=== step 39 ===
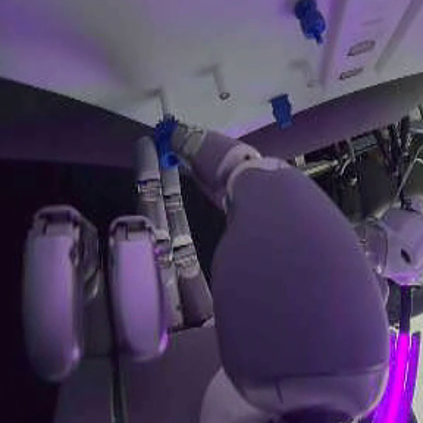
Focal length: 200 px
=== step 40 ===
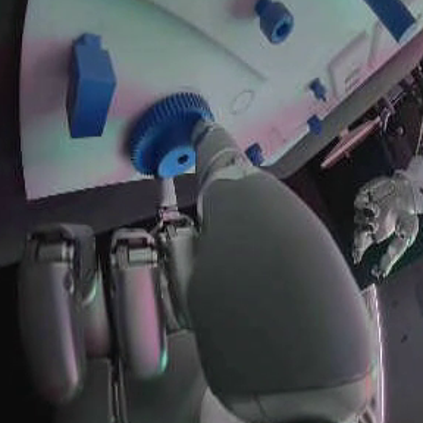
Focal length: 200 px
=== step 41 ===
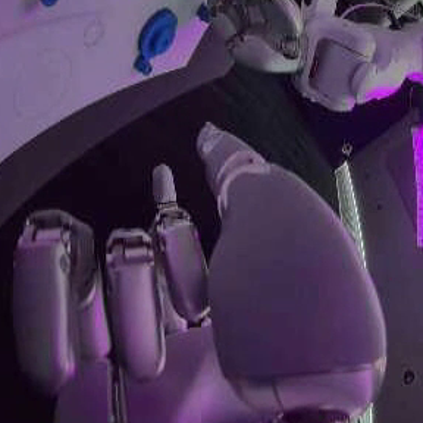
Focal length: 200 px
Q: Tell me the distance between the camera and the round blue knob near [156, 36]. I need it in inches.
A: Looking through the camera, the round blue knob near [156, 36] is about 8.2 in away.
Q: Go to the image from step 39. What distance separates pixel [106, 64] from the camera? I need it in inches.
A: Pixel [106, 64] is at a depth of 3.6 in.
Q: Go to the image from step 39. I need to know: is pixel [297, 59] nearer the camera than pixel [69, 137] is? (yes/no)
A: yes
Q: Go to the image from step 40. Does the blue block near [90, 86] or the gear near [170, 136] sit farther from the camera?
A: Between the blue block near [90, 86] and the gear near [170, 136], the one lying at greater depth is the gear.
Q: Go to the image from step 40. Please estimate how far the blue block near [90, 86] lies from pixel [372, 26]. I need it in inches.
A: The straight-line distance between the blue block near [90, 86] and pixel [372, 26] is 9.6 in.
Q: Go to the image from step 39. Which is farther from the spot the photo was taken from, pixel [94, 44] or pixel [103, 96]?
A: Between pixel [94, 44] and pixel [103, 96], the more distant from the lens is pixel [103, 96].
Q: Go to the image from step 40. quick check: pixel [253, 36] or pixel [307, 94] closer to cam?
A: For pixel [253, 36] versus pixel [307, 94], closer to the camera is pixel [253, 36].
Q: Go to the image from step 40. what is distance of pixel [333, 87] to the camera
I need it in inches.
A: The distance from the camera to pixel [333, 87] is 8.2 in.
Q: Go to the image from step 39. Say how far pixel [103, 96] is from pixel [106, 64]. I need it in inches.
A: Going straight from pixel [103, 96] to pixel [106, 64] covers 1.0 in.
